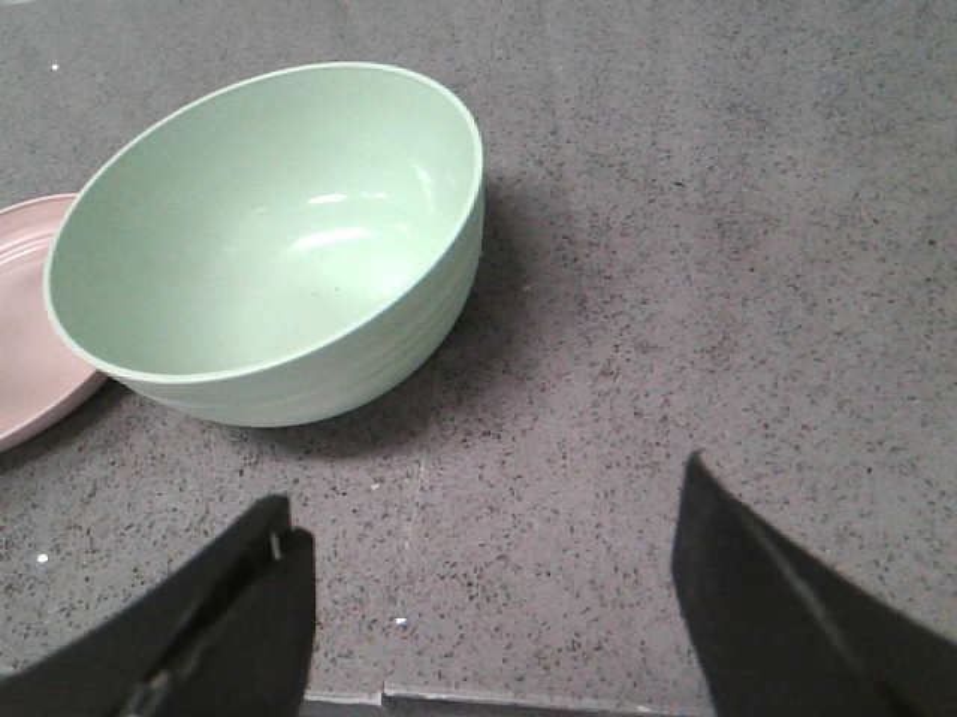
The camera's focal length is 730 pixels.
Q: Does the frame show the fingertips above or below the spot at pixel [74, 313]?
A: Below
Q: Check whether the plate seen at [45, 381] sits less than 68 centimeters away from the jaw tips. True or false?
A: True
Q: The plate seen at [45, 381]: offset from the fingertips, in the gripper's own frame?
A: Left: 24.1 centimeters, then down: 9.3 centimeters, then forward: 27.5 centimeters
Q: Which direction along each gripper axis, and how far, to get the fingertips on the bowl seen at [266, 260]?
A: Left: 12.0 centimeters, then down: 3.0 centimeters, then forward: 29.8 centimeters
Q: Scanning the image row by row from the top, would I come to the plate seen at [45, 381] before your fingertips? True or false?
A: True
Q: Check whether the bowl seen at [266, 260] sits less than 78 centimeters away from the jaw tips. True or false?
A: True
